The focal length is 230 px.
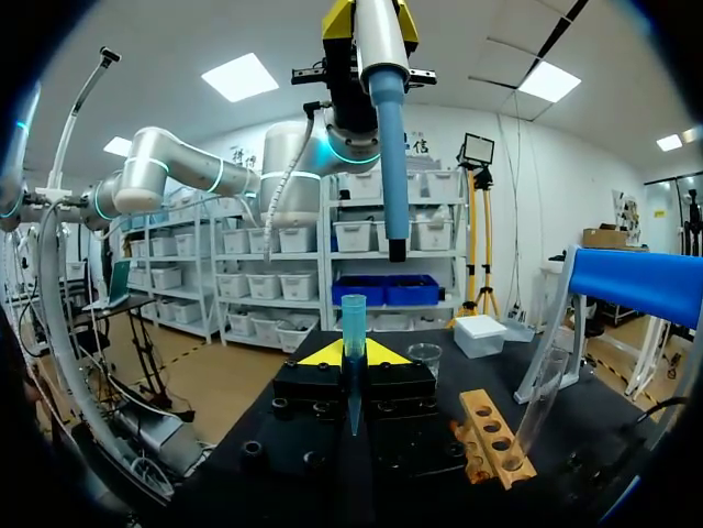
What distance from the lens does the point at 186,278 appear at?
264.5 centimetres

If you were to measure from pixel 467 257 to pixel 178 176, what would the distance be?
6.010 feet

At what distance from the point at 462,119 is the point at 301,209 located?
2.712m

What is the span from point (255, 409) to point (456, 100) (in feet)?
9.718

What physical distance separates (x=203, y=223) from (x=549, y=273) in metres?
3.765

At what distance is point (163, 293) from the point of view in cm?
213.0

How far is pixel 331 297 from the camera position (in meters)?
1.877

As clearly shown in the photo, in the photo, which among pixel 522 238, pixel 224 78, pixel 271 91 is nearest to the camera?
pixel 224 78

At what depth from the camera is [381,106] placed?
9.0cm

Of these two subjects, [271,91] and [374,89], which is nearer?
[374,89]

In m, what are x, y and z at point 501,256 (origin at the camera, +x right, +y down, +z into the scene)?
(1.588, 0.001, 2.185)

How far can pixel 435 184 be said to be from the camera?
1.740 meters

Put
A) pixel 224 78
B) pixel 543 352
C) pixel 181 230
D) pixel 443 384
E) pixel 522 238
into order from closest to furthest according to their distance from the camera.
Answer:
pixel 543 352 → pixel 443 384 → pixel 224 78 → pixel 522 238 → pixel 181 230

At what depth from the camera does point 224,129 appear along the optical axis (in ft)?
7.933

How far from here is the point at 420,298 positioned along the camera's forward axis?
5.634 ft

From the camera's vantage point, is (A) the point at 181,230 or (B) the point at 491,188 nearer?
(B) the point at 491,188

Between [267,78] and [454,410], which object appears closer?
[454,410]

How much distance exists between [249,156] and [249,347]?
2211 mm

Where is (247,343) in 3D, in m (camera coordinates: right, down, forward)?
(-1.159, 0.927, 2.160)

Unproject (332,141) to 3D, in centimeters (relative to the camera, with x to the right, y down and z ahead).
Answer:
(-3.5, -16.6, 30.5)

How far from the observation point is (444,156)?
220.8 centimetres

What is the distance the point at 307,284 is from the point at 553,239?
9.495 feet

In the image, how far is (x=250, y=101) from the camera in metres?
1.957
